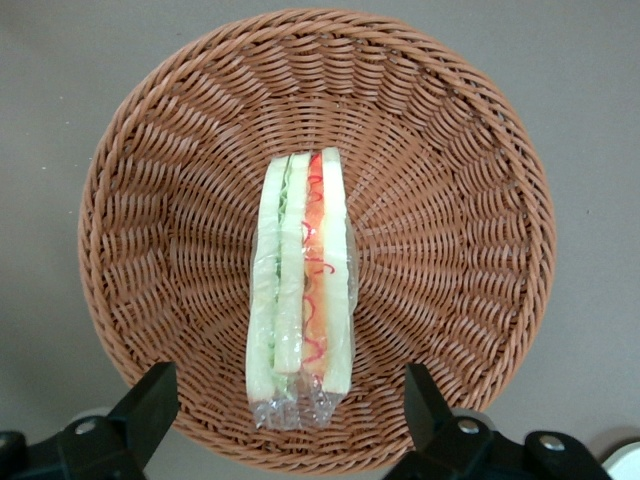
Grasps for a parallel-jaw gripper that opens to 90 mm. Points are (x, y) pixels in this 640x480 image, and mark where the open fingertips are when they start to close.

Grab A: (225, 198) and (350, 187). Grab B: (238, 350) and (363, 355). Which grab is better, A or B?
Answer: B

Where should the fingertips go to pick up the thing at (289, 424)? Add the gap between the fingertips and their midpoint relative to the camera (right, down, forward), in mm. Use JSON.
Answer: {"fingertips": [[226, 338], [374, 316]], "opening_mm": 76, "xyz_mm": [-12, 41, 195]}

